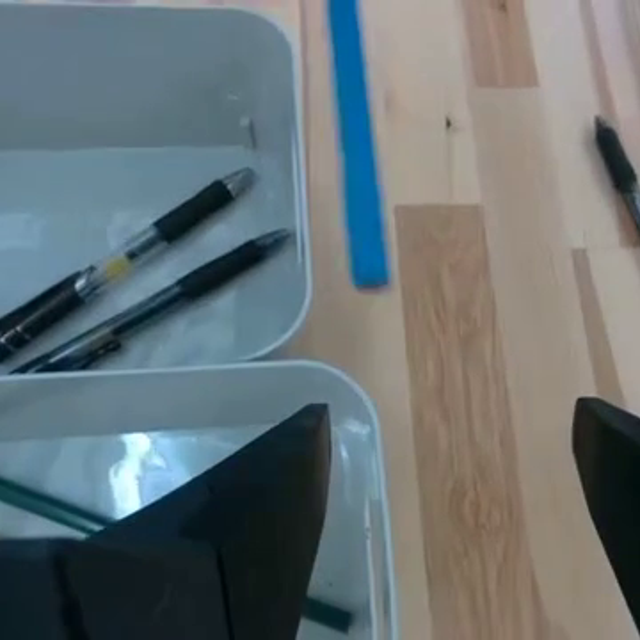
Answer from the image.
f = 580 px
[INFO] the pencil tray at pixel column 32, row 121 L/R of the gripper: Left
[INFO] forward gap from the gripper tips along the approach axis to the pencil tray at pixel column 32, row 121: 17.6 centimeters
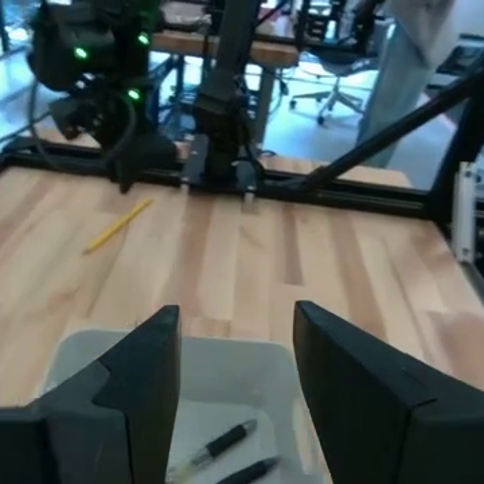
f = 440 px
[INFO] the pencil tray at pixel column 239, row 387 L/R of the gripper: Right
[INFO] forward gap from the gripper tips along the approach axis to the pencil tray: 22.4 centimeters
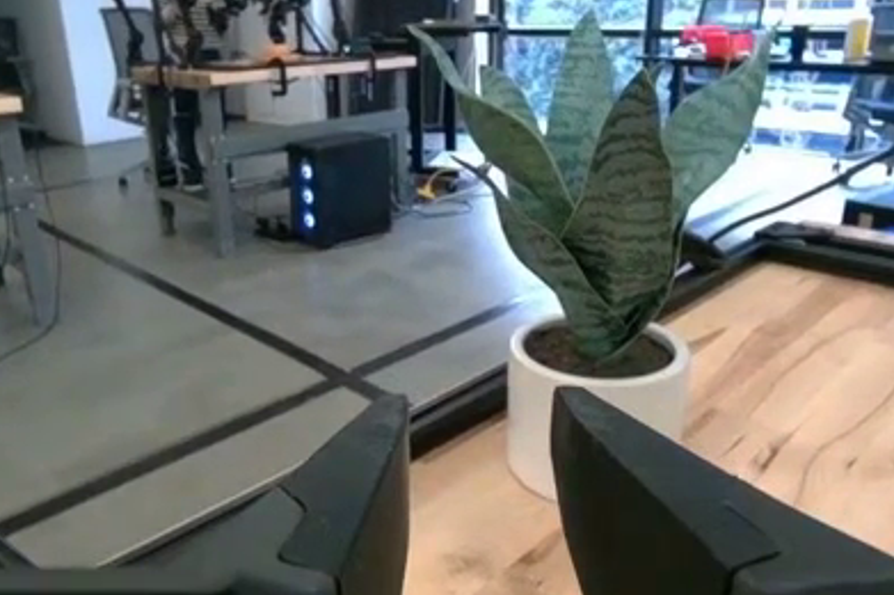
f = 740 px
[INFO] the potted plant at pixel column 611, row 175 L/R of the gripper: Right
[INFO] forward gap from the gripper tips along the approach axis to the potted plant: 21.3 centimeters
